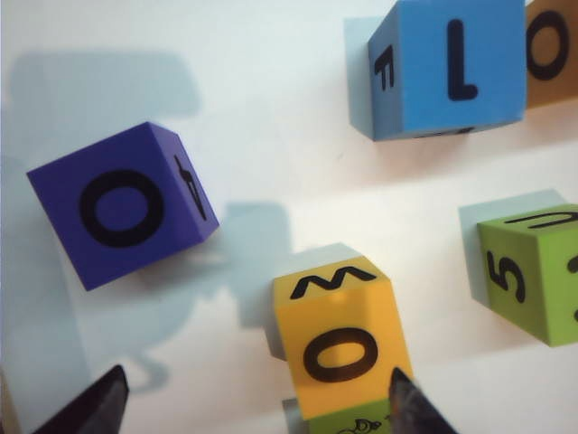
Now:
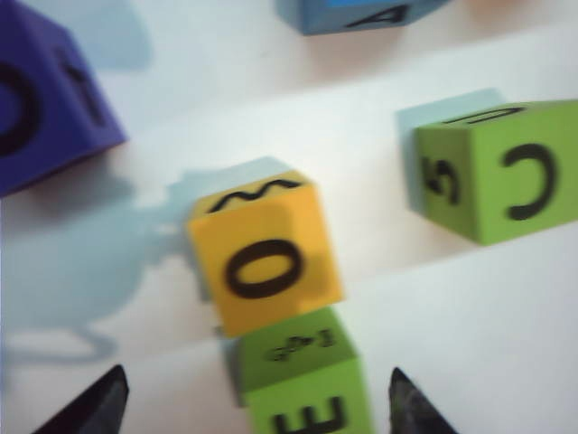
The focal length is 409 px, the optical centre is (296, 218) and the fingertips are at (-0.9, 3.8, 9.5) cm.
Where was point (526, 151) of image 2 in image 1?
out of view
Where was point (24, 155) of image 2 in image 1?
[146, 246]
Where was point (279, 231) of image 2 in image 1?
[356, 320]
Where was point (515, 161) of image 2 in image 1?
out of view
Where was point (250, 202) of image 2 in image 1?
[330, 292]
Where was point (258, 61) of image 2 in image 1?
[333, 162]
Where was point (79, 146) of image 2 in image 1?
[190, 238]
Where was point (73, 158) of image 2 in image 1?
[184, 248]
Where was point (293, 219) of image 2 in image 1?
[368, 310]
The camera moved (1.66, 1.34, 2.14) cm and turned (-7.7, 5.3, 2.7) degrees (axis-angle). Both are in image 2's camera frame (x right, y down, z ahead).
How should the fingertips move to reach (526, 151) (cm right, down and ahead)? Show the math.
Same point in image 1: out of view, so can't triangulate
Depth by eye ≈ 16.3 cm
Right of the camera = (x − centre x) × depth ÷ focal length = (526 − 296) × 16.3 ÷ 409 = 9.2 cm
Down from the camera = (y − centre y) × depth ÷ focal length = (151 − 218) × 16.3 ÷ 409 = -2.7 cm
From the fingertips = (right, down, depth) − fingertips = (9.2, -2.7, 16.3) − (-0.9, 3.8, 9.5) = (10.1, -6.5, 6.8) cm
Between the fingers? no
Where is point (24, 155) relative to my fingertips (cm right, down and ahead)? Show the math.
Same point in image 1: (146, 246)
Lens distortion: small
With the camera's turn undone = (146, 246) rotated by (7.7, -5.3, -2.7) degrees = (102, 199)
Disparity in x = 102 − 24 = 78 px
Pixels from centre = 102 − 296 = -194 px
Depth = (focal length × move right − pixels from centre × move ahead) ÷ disparity = (409 × 1.66 − (-194) × 2.14) ÷ 78 = (678.94 − (-415.16)) ÷ 78 = 1094.1 ÷ 78 = 14.0 cm
Right of the camera = (x − centre x) × depth ÷ focal length = (24 − 296) × 14.0 ÷ 409 = -9.3 cm
Down from the camera = (y − centre y) × depth ÷ focal length = (155 − 218) × 14.0 ÷ 409 = -2.2 cm
From the fingertips = (right, down, depth) − fingertips = (-9.3, -2.2, 14.0) − (-0.9, 3.8, 9.5) = (-8.4, -6.0, 4.5) cm
Between the fingers? no
